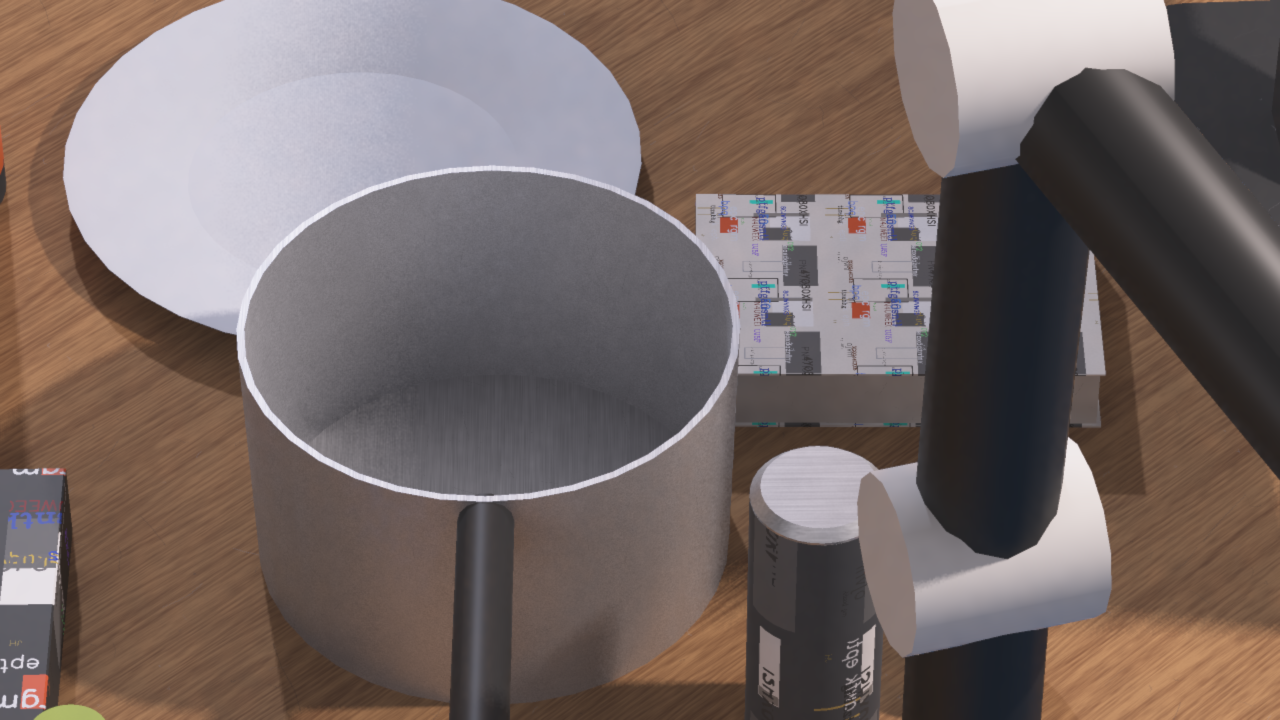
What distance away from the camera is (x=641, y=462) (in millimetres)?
1913

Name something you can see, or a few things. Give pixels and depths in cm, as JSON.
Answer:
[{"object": "plate", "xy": [318, 128], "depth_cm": 223.7}, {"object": "can", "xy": [810, 592], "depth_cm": 187.6}]

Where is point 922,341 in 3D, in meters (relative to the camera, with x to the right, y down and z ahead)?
(0.119, -0.008, 2.092)

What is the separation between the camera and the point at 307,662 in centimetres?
199.4

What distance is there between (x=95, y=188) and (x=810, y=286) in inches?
12.76

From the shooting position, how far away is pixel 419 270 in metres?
2.07

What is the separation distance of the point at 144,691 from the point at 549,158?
35.8 centimetres

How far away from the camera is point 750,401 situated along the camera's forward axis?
209.0 cm

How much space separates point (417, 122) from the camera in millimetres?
2241

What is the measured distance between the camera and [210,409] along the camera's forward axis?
82.87 inches

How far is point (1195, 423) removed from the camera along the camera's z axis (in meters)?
2.10

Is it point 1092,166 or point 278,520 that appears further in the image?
point 278,520

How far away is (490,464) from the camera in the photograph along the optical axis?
81.66 inches

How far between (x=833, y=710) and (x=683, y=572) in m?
0.10

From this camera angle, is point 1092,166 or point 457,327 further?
point 457,327

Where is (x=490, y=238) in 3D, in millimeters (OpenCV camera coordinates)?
(-62, -51, 2067)

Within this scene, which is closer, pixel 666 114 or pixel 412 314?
pixel 412 314

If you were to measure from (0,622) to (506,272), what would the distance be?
10.60 inches
